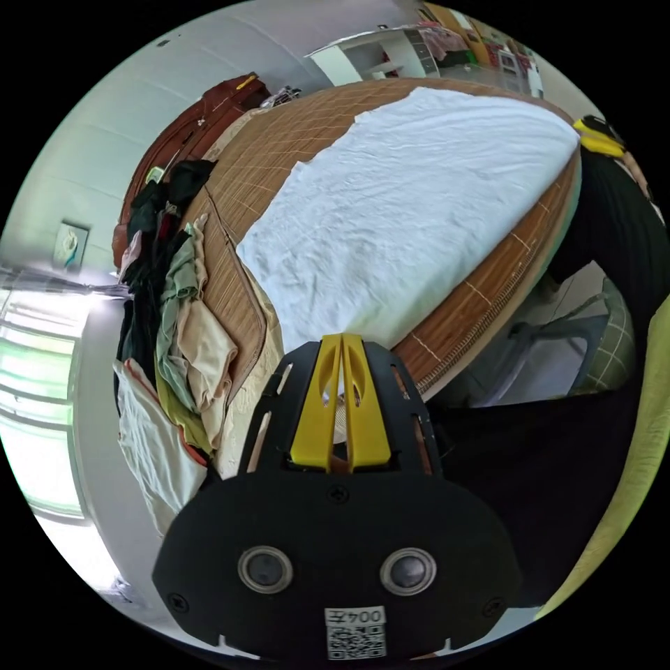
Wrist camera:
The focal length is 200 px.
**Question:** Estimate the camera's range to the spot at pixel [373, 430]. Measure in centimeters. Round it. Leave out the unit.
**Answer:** 7

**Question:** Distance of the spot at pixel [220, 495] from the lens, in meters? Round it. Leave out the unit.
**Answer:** 0.04

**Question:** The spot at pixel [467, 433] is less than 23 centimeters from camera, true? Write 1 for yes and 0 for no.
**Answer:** 1

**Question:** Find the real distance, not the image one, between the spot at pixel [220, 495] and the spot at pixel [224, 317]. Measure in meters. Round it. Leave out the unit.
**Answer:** 0.40

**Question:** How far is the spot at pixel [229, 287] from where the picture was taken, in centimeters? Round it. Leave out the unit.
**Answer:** 38

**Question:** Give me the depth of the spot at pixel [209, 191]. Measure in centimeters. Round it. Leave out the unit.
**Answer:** 72

